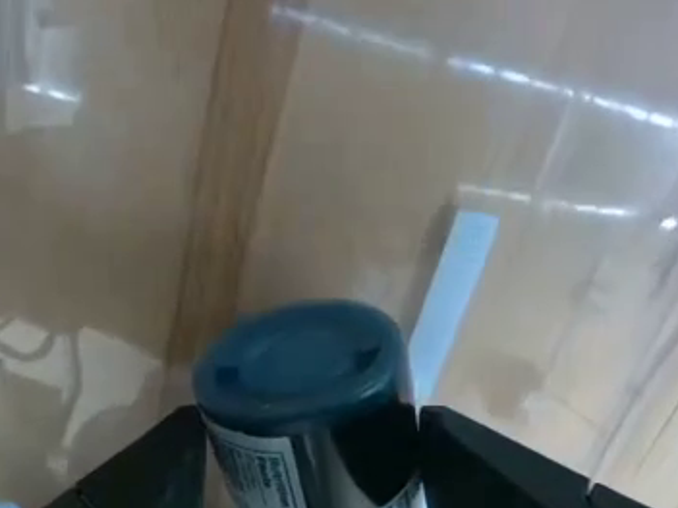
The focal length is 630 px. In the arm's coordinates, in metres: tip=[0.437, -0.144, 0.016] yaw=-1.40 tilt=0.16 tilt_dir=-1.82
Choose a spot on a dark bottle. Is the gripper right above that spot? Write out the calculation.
Dark bottle: at (298, 366)
Where the gripper would land: (327, 443)
Offset right in the picture ≈ -0.006 m
Offset up in the picture ≈ 0.018 m
Picture right, in the arm's axes = (cos(yaw), sin(yaw)) = (cos(-1.40), sin(-1.40)) = (0.170, -0.985)
Picture up, in the arm's axes = (-sin(yaw), cos(yaw)) = (0.985, 0.170)
Move = offset right × picture right + offset up × picture up = -0.006 × (0.170, -0.985) + 0.018 × (0.985, 0.170) = (0.017, 0.009) m
Goal = tip + move = (0.437, -0.144) + (0.017, 0.009) = (0.454, -0.135) m
Length of the move = √(0.017² + 0.009²) = 0.019 m
Lined up (within 0.02 m)? 0.019 < 0.02, so yes
